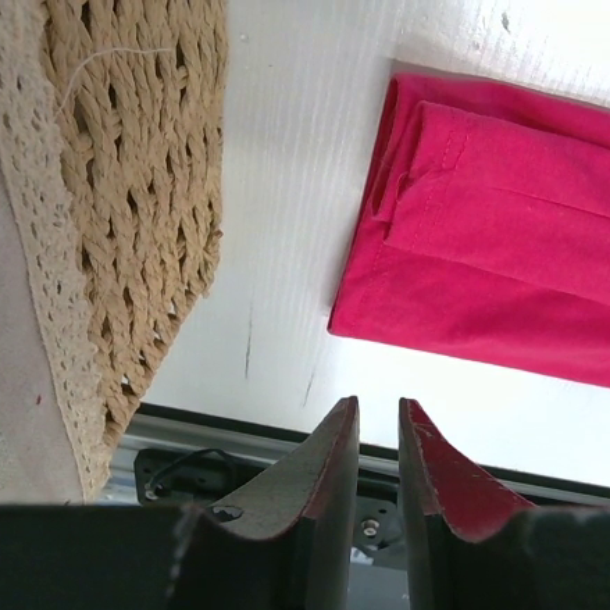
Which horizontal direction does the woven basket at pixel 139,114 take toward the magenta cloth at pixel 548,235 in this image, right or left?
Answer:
right
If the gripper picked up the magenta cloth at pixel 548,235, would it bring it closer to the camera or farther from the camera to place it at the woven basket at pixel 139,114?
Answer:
closer
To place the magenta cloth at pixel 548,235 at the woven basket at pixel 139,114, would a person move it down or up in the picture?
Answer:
up
